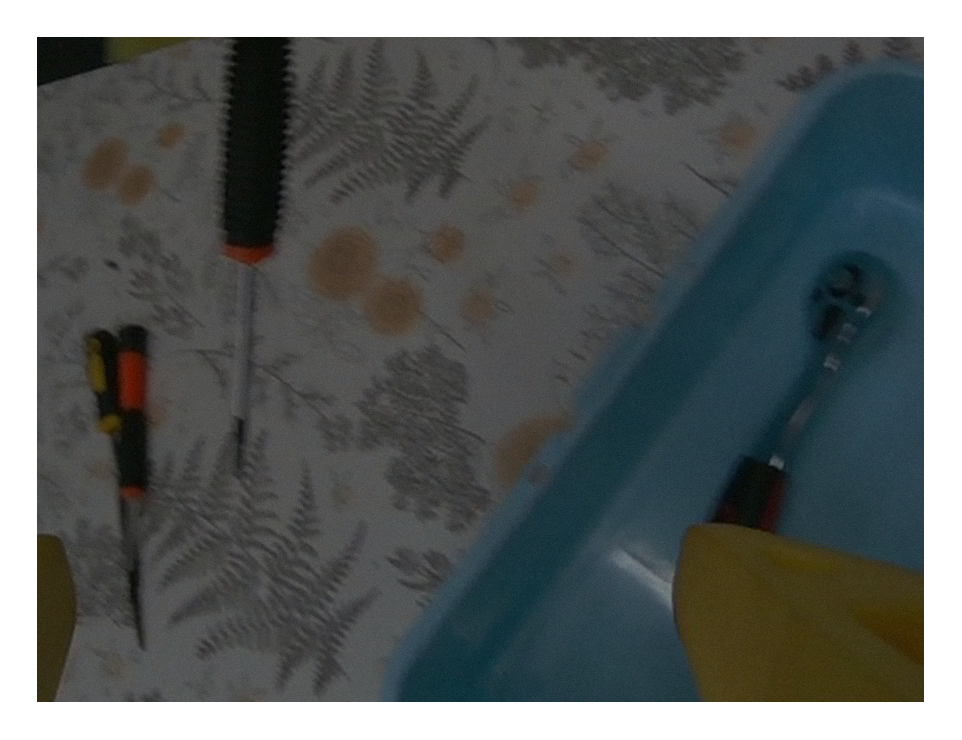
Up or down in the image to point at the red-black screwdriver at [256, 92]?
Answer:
up
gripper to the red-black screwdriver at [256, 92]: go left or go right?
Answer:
left
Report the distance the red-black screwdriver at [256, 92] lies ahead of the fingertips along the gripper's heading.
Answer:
about 2.9 in
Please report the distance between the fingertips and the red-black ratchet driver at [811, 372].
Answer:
about 9.4 in
